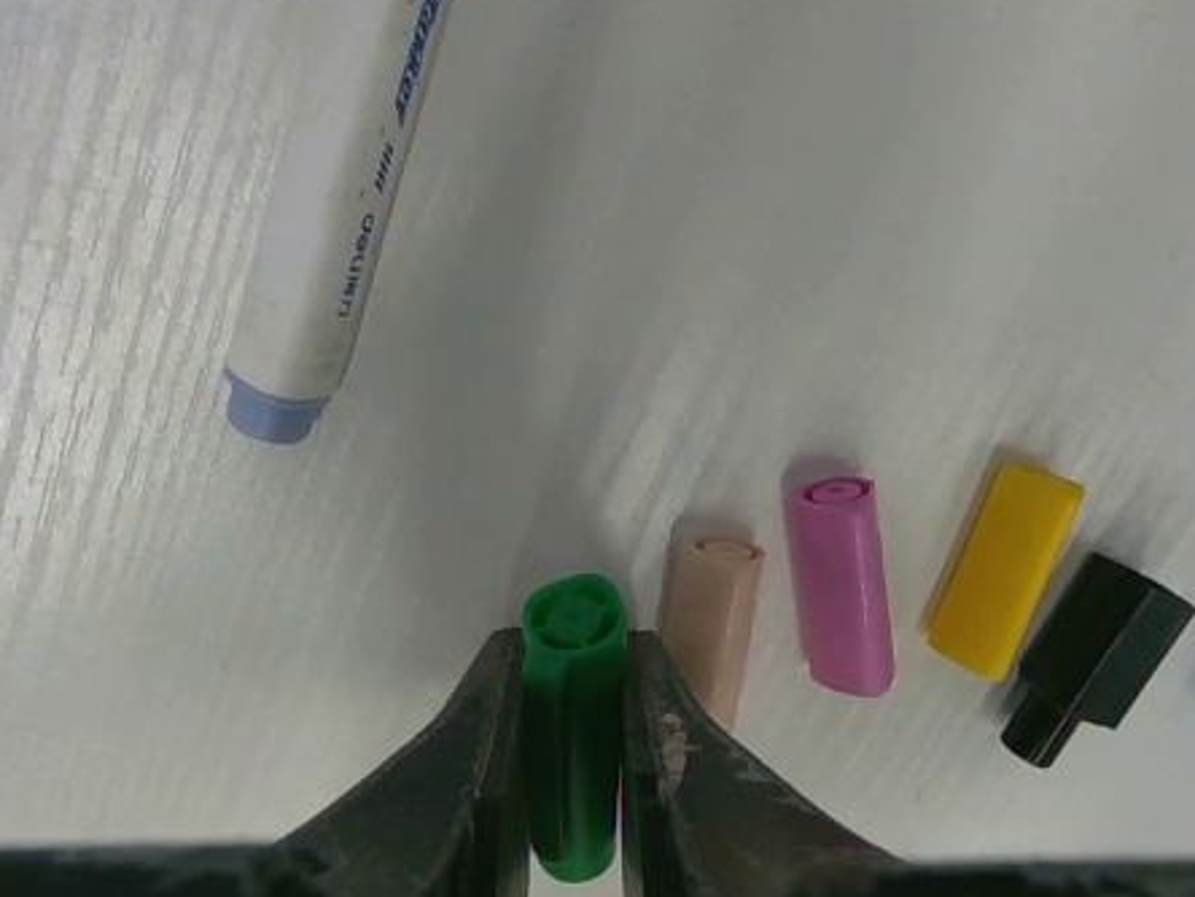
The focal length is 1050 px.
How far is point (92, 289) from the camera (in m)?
0.12
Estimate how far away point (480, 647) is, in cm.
14.8
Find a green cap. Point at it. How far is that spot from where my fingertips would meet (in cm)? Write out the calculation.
Where the fingertips would meet: pixel (575, 653), depth ≈ 14.9 cm
Green cap: pixel (580, 615), depth ≈ 13.2 cm
Forward = object depth − fingertip depth = 13.2 − 14.9 = -1.7 cm
Right of the fingertips ≈ 0.1 cm
Down from the fingertips ≈ -0.7 cm
Distance = √(forward² + right² + down²) = √((-1.7)² + 0.1² + (-0.7)²) = 1.8 cm
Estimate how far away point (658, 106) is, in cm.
12.6
